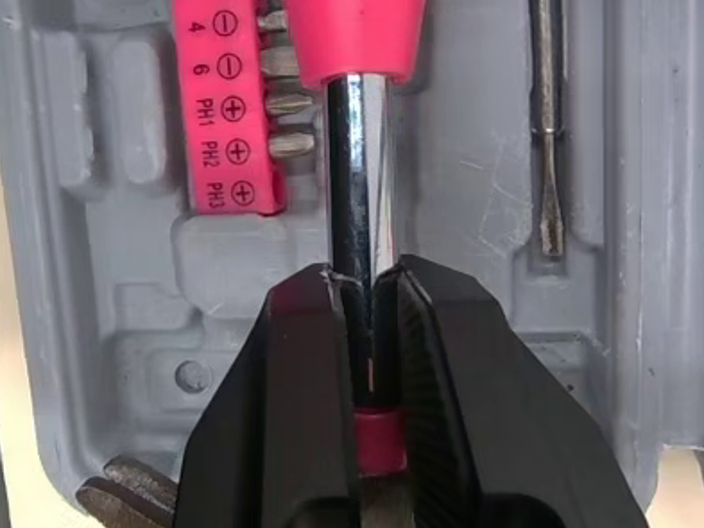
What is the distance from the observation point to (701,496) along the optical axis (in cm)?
14.7

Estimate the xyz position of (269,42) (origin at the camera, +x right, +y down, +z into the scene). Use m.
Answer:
(-0.015, -0.042, 0.128)

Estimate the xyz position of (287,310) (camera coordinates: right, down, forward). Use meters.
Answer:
(-0.008, 0.005, 0.083)

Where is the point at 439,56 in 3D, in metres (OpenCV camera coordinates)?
(0.015, -0.036, 0.121)

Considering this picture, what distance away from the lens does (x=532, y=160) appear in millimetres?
124

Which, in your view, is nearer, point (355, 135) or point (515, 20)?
point (355, 135)

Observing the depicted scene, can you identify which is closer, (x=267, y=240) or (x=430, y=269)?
(x=430, y=269)

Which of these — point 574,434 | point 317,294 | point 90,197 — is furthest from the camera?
point 90,197

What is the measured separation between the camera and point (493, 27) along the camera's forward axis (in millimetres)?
119

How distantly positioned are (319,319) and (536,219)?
6.1 cm

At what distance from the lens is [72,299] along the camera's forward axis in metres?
0.141

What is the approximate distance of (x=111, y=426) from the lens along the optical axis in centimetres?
15.1

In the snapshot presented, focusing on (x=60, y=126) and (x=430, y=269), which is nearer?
(x=430, y=269)

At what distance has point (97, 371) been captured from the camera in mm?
148

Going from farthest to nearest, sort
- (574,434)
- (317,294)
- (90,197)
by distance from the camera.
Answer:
(90,197) → (317,294) → (574,434)

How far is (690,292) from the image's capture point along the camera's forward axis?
0.123 metres

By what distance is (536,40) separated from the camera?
0.120 m

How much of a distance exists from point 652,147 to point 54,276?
11.3cm

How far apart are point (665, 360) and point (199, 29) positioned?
0.100 m

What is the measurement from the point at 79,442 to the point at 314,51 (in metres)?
0.099

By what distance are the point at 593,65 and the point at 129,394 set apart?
11.4 centimetres

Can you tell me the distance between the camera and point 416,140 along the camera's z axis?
12.5cm

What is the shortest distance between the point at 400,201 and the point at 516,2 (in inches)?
1.54
